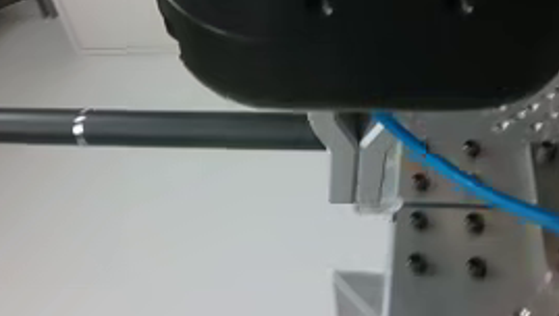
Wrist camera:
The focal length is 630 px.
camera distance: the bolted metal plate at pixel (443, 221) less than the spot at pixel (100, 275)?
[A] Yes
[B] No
A

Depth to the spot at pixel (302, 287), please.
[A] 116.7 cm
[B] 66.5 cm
A

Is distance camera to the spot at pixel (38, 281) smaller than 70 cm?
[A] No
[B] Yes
A

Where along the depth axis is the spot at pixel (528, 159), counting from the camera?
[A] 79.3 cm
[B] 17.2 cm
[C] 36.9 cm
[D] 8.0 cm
C

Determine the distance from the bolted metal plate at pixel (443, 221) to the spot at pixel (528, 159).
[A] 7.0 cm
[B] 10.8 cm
A

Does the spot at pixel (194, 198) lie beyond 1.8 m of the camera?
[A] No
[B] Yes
A

